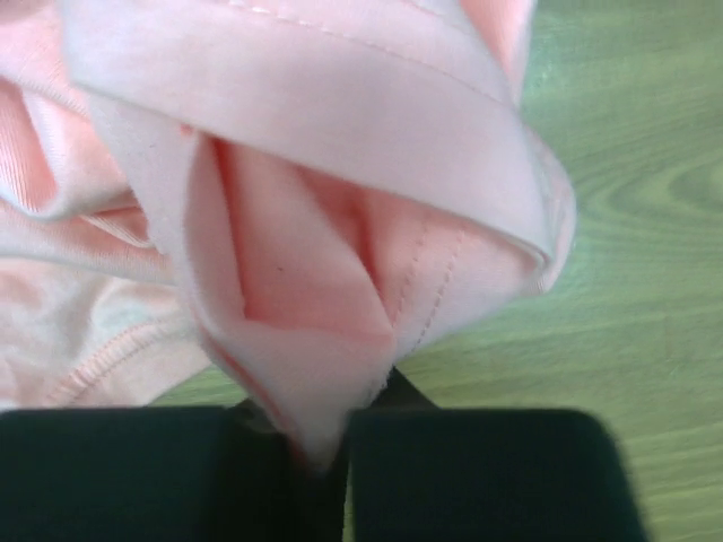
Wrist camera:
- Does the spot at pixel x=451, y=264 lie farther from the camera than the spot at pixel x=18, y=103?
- No
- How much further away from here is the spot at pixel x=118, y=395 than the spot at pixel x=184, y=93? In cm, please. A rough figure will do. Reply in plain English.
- By about 9 centimetres.
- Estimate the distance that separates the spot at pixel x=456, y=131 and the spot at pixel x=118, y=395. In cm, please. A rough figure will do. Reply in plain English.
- 15 centimetres or so.
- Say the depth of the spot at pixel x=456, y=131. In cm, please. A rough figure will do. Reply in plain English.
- I'd estimate 7 centimetres.
